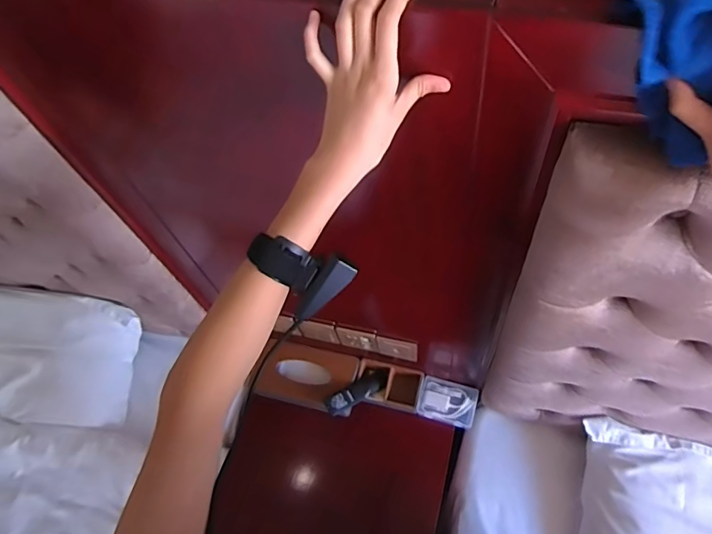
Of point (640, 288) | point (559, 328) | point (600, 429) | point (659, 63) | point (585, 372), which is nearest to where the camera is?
point (659, 63)

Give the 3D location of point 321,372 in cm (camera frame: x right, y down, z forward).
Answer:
(-8.0, 25.5, 113.3)

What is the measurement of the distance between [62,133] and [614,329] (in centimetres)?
80.7

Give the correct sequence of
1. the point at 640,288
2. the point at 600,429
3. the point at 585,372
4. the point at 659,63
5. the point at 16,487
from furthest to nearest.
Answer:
1. the point at 16,487
2. the point at 600,429
3. the point at 585,372
4. the point at 640,288
5. the point at 659,63

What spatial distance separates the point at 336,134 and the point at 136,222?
1.941 ft

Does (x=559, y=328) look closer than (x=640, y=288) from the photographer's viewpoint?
No

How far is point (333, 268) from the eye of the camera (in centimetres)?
42.9

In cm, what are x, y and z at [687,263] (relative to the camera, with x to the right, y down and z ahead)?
(33.9, -0.3, 44.9)

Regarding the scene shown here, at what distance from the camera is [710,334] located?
0.551 meters

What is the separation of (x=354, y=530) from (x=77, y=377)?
767 millimetres

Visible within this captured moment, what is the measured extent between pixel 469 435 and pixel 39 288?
1.140 metres

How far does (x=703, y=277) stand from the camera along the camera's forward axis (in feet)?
1.491

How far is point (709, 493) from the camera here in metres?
0.817

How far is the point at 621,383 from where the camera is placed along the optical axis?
74.8 centimetres

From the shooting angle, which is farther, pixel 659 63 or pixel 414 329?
pixel 414 329

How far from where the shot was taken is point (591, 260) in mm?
478

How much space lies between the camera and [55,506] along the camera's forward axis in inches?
43.42

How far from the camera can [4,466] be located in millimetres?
1161

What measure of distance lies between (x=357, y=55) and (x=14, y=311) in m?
1.259

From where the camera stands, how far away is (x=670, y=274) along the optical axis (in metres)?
0.463

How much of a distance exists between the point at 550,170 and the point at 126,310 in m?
1.040

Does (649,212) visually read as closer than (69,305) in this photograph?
Yes

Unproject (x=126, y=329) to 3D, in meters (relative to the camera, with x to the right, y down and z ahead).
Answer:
(-0.539, 0.148, 1.157)
